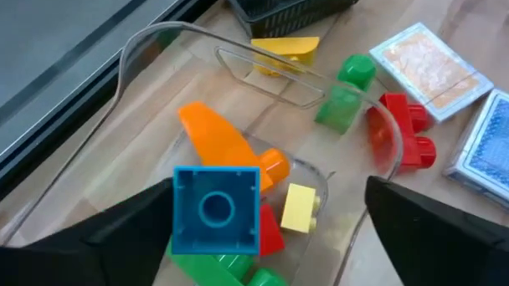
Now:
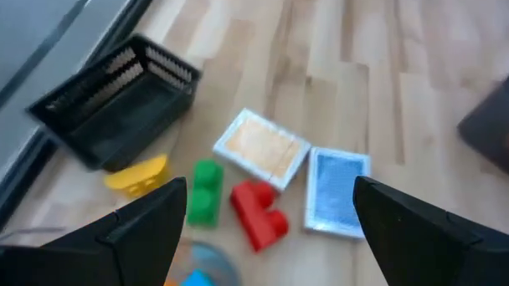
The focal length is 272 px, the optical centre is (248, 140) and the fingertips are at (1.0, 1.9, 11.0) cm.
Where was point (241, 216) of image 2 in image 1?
[374, 132]
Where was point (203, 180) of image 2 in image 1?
[354, 73]
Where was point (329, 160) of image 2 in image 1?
out of view
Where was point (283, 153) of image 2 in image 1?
[453, 83]
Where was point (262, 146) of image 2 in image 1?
[428, 67]
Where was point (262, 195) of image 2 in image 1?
[415, 117]
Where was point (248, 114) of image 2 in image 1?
[421, 29]
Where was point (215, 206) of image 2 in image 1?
[356, 106]
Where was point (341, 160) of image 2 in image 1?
out of view
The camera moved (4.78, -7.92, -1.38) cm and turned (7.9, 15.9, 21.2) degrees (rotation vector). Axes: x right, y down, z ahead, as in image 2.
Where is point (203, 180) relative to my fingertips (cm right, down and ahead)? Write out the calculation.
Same point in image 1: (354, 73)
Lens distortion: small
Without the rotation = (354, 73) rotated by (-7.9, -15.9, -21.2) degrees = (252, 96)
Shift in y = 96 - 180 = -84 px
Pixels from centre = 96 - 140 = -44 px
Depth = (focal length * move down - pixels from centre * move ahead) / shift = (272 * (-7.92) - (-44) * (-1.38)) / (-84) = (-2154.24 - 60.72) / (-84) = -2214.96 / (-84) = 26.4 cm
Right of the camera = (x - centre x) * depth / focal length = (203 - 248) * 26.4 / 272 = -4.4 cm
Down from the camera = (y - centre y) * depth / focal length = (180 - 140) * 26.4 / 272 = 3.9 cm
From the fingertips = (right, down, depth) - fingertips = (-4.4, 3.9, 26.4) - (1.0, 1.9, 11.0) = (-5.4, 2.0, 15.4) cm
Would closing now pinch that exact spot? no
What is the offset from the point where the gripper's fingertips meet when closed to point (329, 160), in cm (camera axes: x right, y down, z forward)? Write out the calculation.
Same point in image 1: out of view, so can't triangulate
Depth by eye: about 29.7 cm
Right of the camera = (x - centre x) * depth / focal length = (329 - 248) * 29.7 / 272 = 8.8 cm
Down from the camera = (y - centre y) * depth / focal length = (160 - 140) * 29.7 / 272 = 2.2 cm
From the fingertips = (right, down, depth) - fingertips = (8.8, 2.2, 29.7) - (1.0, 1.9, 11.0) = (7.8, 0.3, 18.7) cm
Would closing now pinch that exact spot? no
